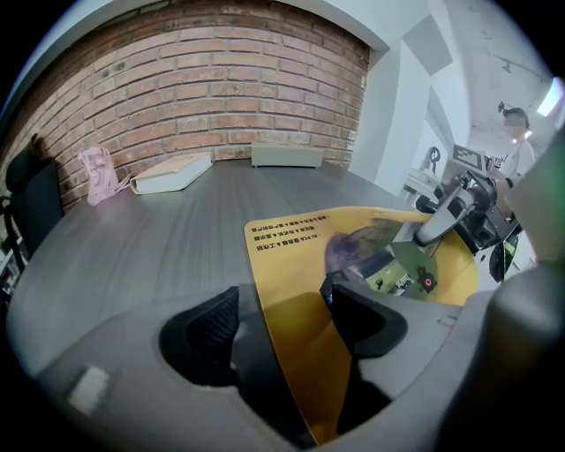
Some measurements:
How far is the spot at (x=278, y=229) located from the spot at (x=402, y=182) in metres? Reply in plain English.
About 1.024 m.

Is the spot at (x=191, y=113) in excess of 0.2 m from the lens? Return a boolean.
True

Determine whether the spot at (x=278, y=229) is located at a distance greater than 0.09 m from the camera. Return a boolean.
True

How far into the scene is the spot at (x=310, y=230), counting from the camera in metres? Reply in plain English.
0.180 m or so.

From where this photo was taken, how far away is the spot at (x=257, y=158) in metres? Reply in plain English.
Roughly 0.390 m from the viewpoint.

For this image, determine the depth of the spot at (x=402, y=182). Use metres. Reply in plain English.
It's about 0.722 m away.

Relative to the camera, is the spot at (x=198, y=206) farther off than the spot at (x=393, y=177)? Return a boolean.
False

